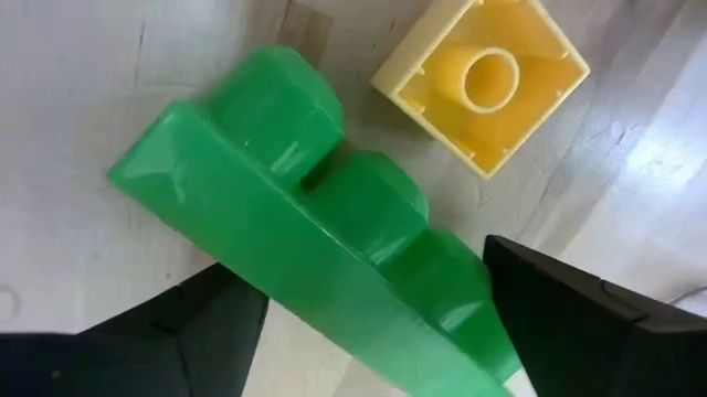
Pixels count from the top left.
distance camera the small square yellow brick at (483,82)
about 0.073 m
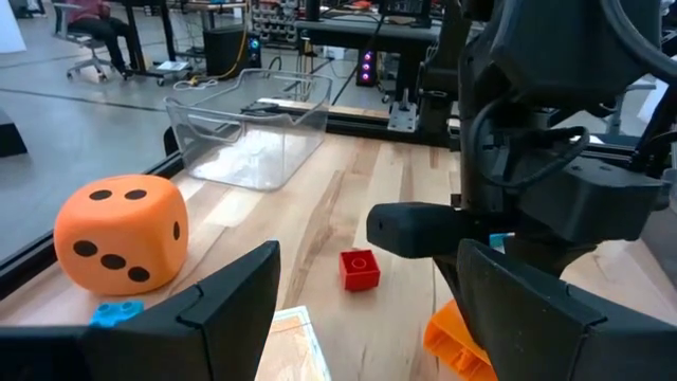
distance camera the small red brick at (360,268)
about 0.311 m
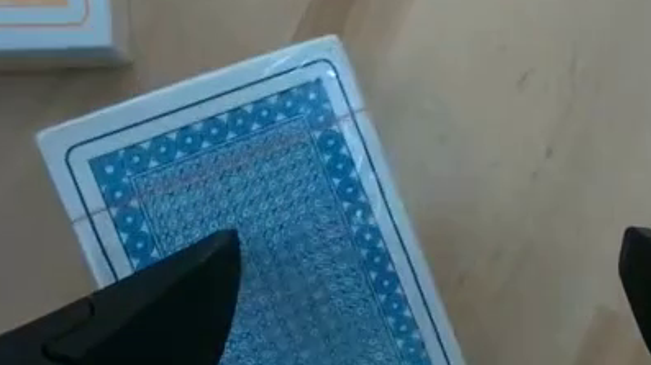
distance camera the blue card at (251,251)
about 0.115 m
